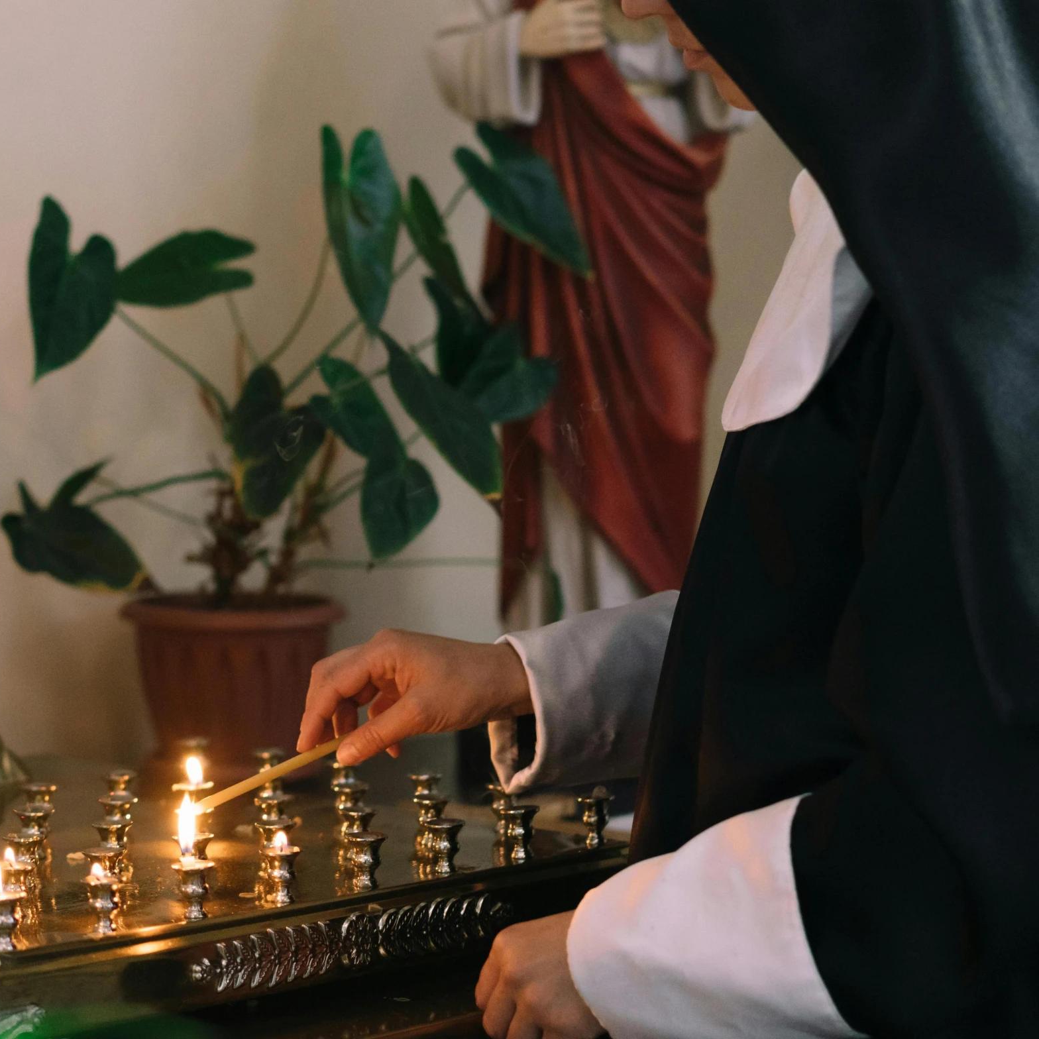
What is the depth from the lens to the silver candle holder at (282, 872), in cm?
212.5
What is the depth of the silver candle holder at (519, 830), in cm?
222.7
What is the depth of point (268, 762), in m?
2.370
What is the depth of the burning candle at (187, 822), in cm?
213.4
